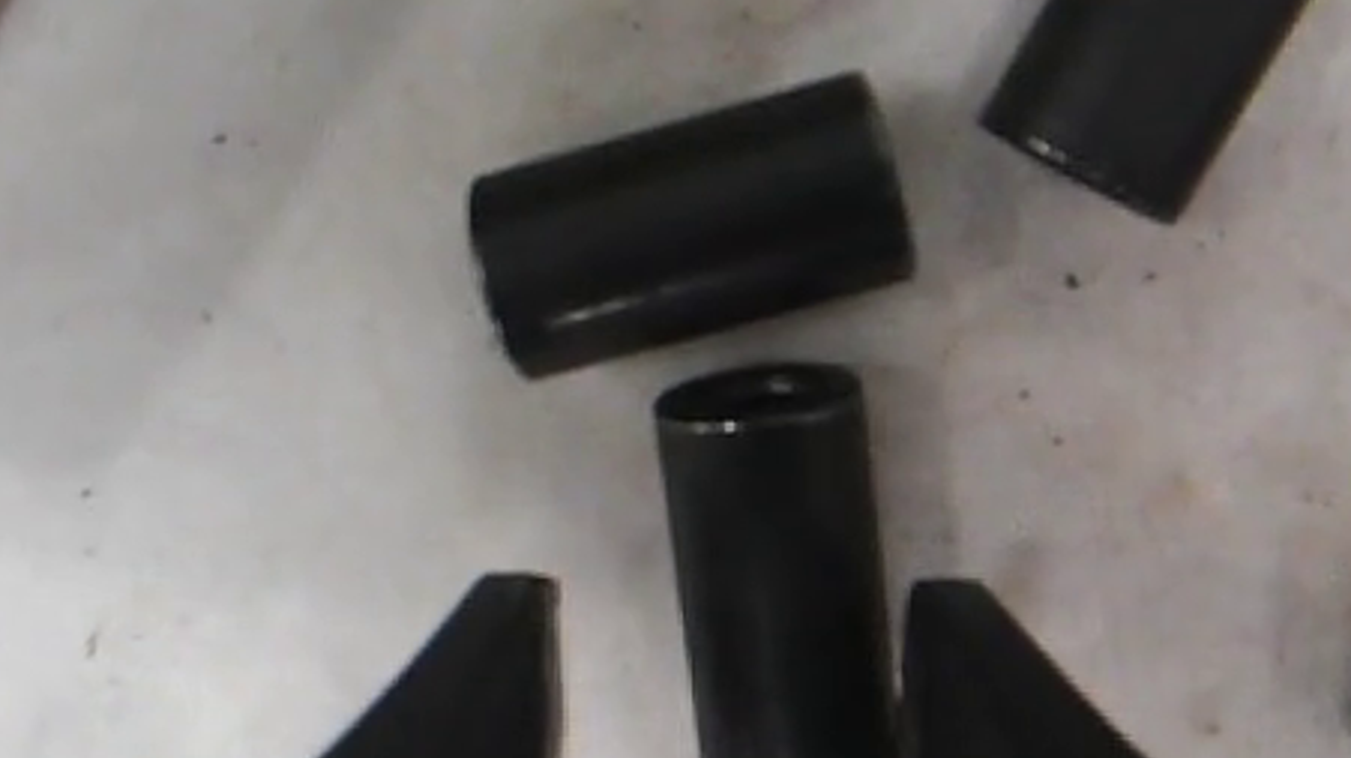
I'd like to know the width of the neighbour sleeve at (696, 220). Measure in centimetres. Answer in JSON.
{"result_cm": 1.8}
